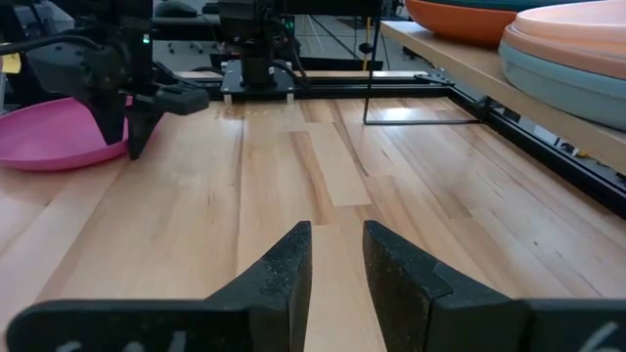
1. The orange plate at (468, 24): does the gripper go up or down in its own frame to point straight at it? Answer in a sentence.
To aim directly at the orange plate at (468, 24), the end effector must shift, in its own frame, up.
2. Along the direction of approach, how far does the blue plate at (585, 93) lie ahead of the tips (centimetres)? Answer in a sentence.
The gripper's remaining advance to be level with the blue plate at (585, 93) is 5.2 cm.
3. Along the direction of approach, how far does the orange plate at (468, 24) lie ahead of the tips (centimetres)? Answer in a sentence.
The gripper's remaining advance to be level with the orange plate at (468, 24) is 20.3 cm.
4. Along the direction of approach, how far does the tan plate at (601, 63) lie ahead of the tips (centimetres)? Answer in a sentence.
The gripper's remaining advance to be level with the tan plate at (601, 63) is 4.7 cm.
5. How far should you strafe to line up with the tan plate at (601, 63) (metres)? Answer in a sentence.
The arm's lateral step to align the jaws with the tan plate at (601, 63) is 0.112 m to the right.
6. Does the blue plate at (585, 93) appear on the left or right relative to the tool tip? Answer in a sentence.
Relative to my fingers, the blue plate at (585, 93) is on my right.
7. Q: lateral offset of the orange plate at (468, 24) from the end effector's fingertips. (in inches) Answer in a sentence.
Centering the tool tip on the orange plate at (468, 24) calls for a sideways translation of 4.8 in to the right.
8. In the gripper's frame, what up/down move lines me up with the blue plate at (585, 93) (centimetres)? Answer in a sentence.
The gripper's vertical error to the blue plate at (585, 93), expressed in its own frame, is 4.1 cm up.
